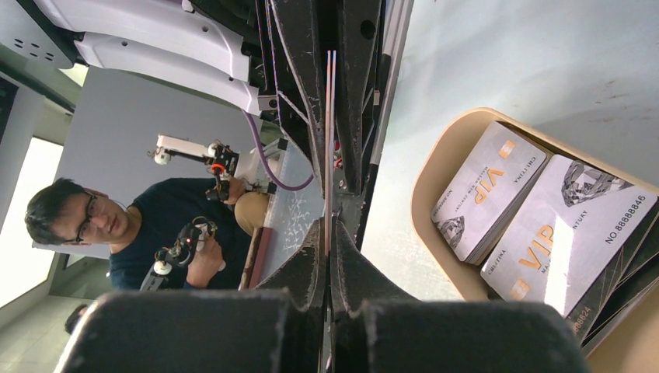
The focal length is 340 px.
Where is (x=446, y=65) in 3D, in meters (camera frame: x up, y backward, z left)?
(0.124, -0.342, -0.117)

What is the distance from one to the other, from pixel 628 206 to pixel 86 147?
232.6 centimetres

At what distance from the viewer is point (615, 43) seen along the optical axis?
19.4cm

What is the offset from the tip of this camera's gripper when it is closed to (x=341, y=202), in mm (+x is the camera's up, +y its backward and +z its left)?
(-6, -340, -15)

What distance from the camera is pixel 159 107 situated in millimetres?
2026

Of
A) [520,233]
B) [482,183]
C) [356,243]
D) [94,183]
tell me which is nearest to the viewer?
[520,233]

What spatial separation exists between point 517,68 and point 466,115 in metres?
0.068

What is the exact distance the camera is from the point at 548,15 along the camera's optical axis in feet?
0.791

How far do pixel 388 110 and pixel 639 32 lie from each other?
270 millimetres

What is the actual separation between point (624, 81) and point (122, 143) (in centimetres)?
224.7

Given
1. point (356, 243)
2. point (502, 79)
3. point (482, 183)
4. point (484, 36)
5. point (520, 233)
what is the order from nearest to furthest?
point (520, 233) → point (482, 183) → point (502, 79) → point (484, 36) → point (356, 243)

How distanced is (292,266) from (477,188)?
17.6 centimetres

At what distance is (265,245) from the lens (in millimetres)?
825

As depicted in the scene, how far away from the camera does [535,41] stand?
0.807ft

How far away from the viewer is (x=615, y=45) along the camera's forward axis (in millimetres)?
193

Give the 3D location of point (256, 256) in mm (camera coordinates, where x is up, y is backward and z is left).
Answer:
(-170, -815, 185)

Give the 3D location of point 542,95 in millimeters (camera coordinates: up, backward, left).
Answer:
(63, -230, -145)

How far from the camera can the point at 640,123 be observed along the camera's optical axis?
0.566 ft

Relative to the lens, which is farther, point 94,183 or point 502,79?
point 94,183

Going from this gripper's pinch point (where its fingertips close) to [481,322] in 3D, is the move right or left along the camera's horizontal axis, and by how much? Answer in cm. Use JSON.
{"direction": "right", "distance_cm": 1.6}

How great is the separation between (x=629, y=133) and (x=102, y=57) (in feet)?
1.456

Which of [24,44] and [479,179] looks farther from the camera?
[24,44]

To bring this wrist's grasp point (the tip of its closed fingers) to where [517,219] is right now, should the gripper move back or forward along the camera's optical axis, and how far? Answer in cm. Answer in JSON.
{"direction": "forward", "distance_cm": 4.7}

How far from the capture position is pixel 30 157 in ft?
10.973

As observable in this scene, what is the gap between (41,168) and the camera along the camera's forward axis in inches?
135.09

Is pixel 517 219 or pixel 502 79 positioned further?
pixel 502 79

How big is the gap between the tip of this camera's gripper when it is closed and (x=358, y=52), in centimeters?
8.3
